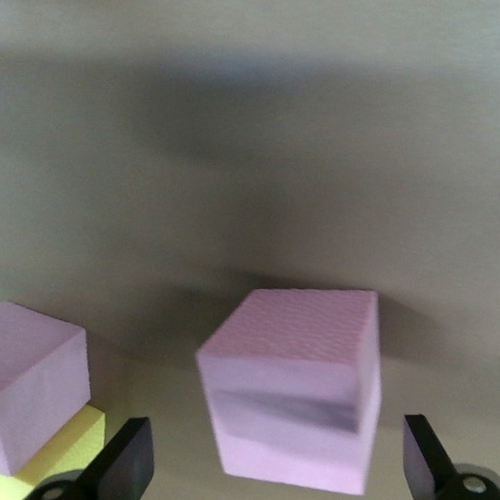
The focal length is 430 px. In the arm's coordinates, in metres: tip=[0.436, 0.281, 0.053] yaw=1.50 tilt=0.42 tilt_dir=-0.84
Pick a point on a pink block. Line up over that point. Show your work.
Pink block: pixel (294, 385)
Where the gripper would land: (279, 422)
Offset right in the image ≈ 0.006 m
Offset up in the image ≈ 0.022 m
Image right, in the arm's axes = (cos(yaw), sin(yaw)) = (cos(1.50), sin(1.50)) = (0.071, 0.997)
Image up, in the arm's axes = (-sin(yaw), cos(yaw)) = (-0.997, 0.071)
Move = offset right × image right + offset up × image up = 0.006 × (0.071, 0.997) + 0.022 × (-0.997, 0.071) = (-0.022, 0.008) m
Goal = tip + move = (0.436, 0.281) + (-0.022, 0.008) = (0.414, 0.289) m
Distance to move = √((-0.022)² + 0.008²) = 0.023 m
Lined up to begin with (within 0.02 m)? 0.023 ≥ 0.02, so no
